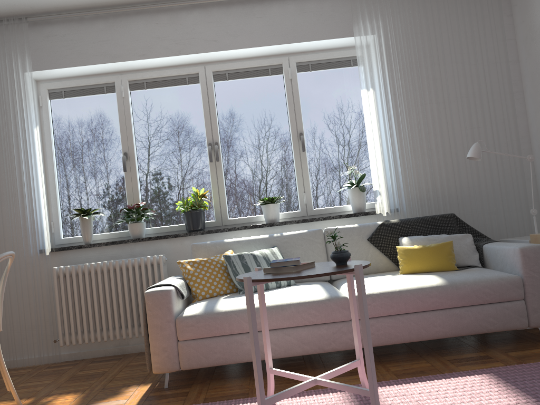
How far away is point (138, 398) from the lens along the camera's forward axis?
2.68 metres

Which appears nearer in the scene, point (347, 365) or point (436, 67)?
point (347, 365)

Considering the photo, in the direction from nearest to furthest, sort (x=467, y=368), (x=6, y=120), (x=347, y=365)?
(x=347, y=365) < (x=467, y=368) < (x=6, y=120)

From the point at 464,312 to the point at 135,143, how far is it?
9.90 ft

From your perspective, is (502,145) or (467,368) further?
(502,145)

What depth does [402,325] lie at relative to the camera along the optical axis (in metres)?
2.78

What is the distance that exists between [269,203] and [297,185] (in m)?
0.36

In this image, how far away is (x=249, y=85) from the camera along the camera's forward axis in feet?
14.0

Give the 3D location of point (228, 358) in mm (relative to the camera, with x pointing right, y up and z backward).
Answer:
(-247, -874, -2756)

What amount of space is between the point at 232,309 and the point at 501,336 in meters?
1.79

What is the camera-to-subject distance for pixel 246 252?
131 inches

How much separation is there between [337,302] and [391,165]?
1570 millimetres

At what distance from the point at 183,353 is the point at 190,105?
7.64 feet

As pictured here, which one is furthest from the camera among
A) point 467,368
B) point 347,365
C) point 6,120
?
point 6,120

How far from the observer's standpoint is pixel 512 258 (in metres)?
2.91

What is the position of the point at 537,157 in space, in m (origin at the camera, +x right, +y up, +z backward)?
(2.25, 0.44, -3.94)

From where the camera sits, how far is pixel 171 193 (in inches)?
165

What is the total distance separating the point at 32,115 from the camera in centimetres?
386

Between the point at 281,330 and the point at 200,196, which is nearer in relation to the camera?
the point at 281,330

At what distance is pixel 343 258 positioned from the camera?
211 cm

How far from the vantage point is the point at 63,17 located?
3929 mm

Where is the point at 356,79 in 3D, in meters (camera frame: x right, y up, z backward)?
(0.79, 1.19, -4.27)

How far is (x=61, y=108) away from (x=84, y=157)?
491 millimetres
